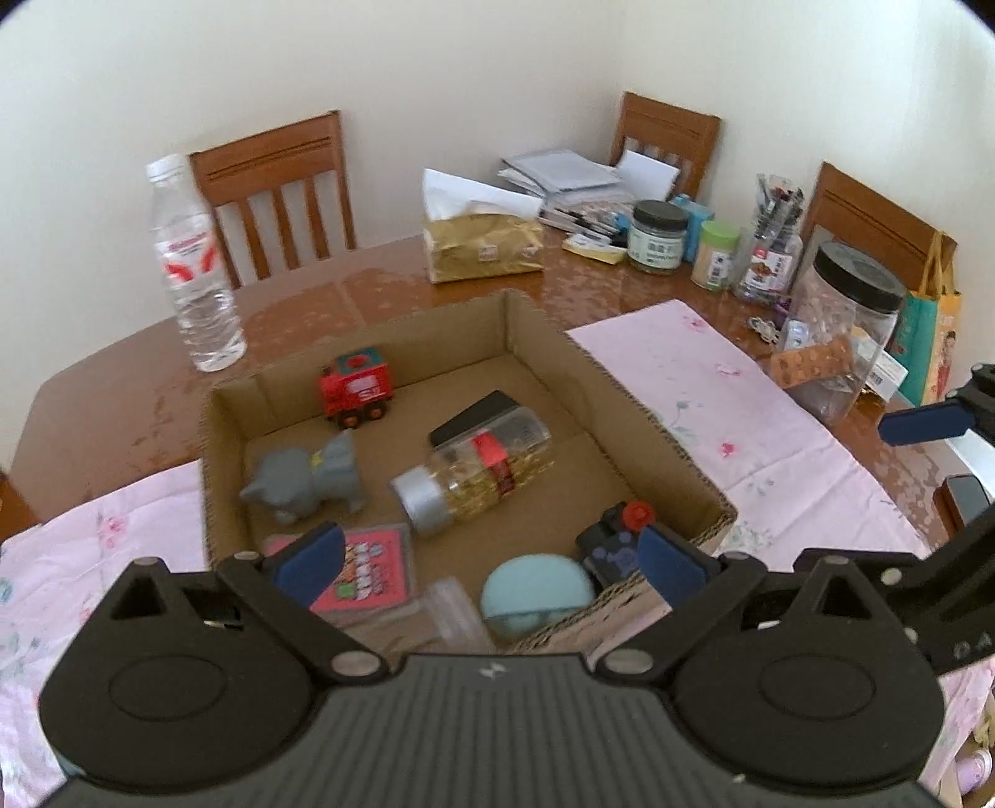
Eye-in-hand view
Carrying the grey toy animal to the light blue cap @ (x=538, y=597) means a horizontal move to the right in the frame.
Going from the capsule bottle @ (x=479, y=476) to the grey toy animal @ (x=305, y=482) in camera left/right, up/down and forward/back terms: 10.2 cm left, 0.6 cm down and 0.5 cm forward.
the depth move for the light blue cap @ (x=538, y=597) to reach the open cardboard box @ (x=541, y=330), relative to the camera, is farther
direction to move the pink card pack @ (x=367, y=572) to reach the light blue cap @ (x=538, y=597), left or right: right
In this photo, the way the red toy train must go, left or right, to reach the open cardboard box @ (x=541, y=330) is right.
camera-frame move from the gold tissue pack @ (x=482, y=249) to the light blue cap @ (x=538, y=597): 3.4 cm right, 27.5 cm down and 26.4 cm back
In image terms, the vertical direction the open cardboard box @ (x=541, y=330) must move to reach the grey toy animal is down.
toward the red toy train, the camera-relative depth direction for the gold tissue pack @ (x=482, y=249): closer
